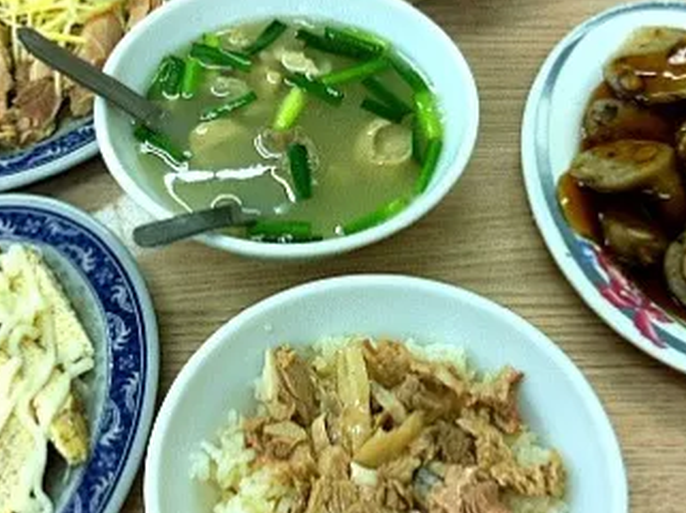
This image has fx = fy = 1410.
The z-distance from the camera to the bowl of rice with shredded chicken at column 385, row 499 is 0.415 m.
